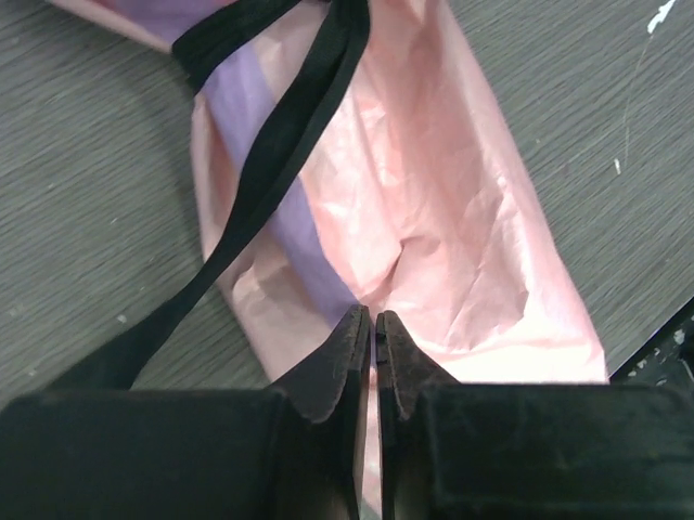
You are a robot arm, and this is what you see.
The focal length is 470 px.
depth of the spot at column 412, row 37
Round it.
Roughly 16 centimeters.

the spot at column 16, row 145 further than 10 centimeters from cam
yes

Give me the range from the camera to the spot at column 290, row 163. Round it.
Looks like 15 centimeters.

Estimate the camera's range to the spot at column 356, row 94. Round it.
Its depth is about 16 centimeters.

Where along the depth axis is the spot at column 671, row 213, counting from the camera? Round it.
I'd say 26 centimeters.

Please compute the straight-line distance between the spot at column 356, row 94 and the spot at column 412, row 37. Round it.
Looks like 3 centimeters.

